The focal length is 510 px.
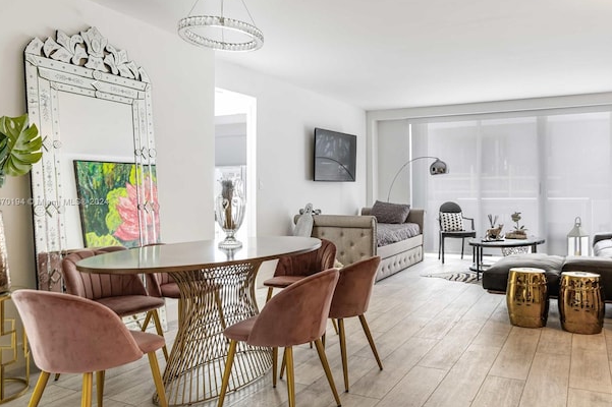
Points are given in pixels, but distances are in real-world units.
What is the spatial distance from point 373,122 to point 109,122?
19.5ft

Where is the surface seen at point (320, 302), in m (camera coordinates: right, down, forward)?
(0.07, 0.46, 2.38)

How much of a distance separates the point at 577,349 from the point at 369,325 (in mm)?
1524

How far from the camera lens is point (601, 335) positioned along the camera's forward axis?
387 cm

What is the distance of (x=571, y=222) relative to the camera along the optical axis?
7892 mm

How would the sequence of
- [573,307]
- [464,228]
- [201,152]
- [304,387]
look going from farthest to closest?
[464,228] > [201,152] > [573,307] > [304,387]

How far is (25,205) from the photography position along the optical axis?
3.29m

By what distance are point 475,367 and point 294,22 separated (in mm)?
2961

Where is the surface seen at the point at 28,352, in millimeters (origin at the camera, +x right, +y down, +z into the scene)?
(-1628, 873, 2975)

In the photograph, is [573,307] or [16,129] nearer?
[16,129]

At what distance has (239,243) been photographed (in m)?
3.01

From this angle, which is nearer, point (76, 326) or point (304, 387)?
point (76, 326)

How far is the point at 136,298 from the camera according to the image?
10.0 ft

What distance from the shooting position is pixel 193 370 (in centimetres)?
301

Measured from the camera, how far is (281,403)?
2662 mm

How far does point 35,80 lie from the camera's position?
3298 mm

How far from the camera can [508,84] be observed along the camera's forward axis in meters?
6.86

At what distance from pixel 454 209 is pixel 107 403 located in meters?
6.53

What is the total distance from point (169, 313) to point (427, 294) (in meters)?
2.69

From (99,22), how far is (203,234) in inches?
79.8

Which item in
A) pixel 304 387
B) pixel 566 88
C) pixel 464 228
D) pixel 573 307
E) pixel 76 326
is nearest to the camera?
pixel 76 326

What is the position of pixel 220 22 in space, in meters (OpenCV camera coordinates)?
(-0.48, -1.02, 2.86)

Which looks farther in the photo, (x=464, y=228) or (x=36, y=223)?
(x=464, y=228)
